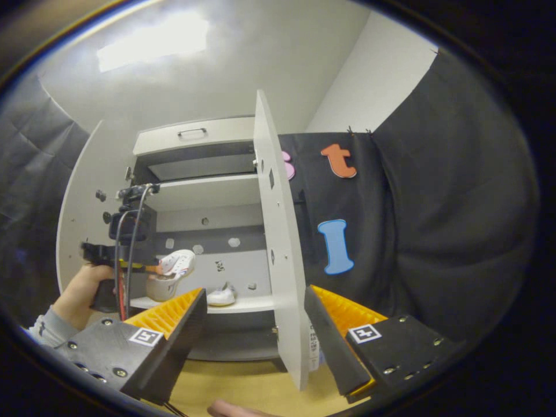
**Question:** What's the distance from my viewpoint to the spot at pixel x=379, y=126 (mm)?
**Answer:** 1029 millimeters.

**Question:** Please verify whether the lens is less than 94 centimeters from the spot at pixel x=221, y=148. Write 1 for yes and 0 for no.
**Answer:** 1

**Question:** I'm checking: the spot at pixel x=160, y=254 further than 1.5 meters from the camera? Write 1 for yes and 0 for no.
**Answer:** 0

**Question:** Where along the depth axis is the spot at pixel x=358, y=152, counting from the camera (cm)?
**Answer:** 108.8 centimeters.

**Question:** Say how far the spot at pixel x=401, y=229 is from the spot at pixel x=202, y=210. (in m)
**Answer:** 1.061 meters.

